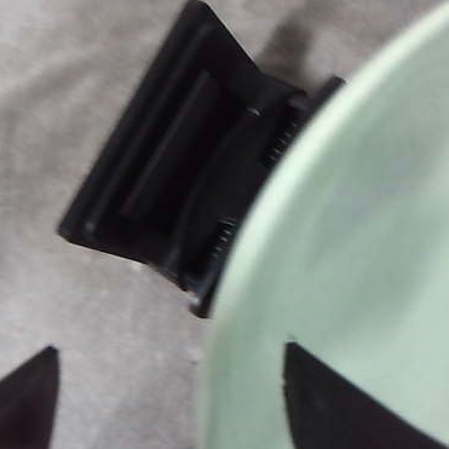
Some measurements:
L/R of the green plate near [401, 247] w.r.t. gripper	right
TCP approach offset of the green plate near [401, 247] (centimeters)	4
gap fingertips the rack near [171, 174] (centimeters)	15
